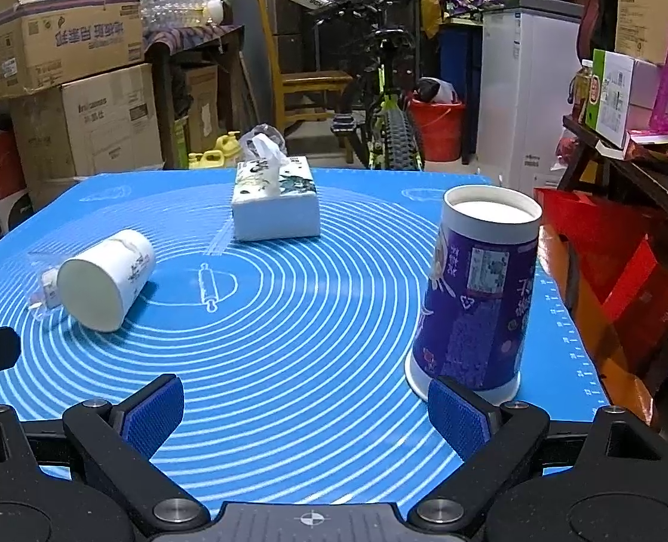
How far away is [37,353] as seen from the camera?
0.304m

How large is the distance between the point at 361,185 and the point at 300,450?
0.427 m

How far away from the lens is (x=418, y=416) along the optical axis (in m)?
0.262

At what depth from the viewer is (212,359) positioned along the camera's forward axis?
0.309m

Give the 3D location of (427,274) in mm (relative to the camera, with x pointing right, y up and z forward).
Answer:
(86, -3, 407)

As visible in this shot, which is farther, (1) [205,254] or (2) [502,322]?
(1) [205,254]

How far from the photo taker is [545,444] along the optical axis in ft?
0.275

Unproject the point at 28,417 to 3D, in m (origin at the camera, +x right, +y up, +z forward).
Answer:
(-0.211, -0.102, 0.246)

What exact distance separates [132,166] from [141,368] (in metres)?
1.096

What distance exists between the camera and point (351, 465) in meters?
0.232

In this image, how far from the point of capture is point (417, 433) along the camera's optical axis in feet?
0.821

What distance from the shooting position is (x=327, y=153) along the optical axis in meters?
2.269

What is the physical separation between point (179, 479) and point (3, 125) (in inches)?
50.39

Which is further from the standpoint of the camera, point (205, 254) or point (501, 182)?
point (501, 182)

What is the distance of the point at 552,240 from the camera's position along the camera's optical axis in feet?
2.269

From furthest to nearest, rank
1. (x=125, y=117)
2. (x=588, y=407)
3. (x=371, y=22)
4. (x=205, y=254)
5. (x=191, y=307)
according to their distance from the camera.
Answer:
(x=371, y=22)
(x=125, y=117)
(x=205, y=254)
(x=191, y=307)
(x=588, y=407)

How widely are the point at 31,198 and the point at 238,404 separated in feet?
3.904

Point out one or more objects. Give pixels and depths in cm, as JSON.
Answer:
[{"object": "blue mat", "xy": [288, 348], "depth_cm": 32.0}, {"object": "tall purple cup", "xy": [478, 289], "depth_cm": 22.8}, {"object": "tissue box", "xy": [274, 202], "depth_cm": 44.5}, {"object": "white mug", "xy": [107, 280], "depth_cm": 30.7}]
